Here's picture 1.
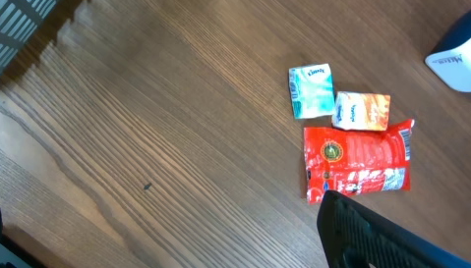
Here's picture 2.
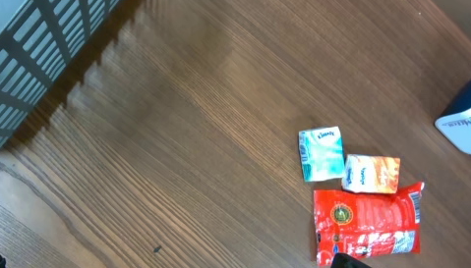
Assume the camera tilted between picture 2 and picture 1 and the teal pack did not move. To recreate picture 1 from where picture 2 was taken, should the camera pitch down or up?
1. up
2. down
2

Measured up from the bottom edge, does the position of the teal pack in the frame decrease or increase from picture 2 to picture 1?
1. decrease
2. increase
2

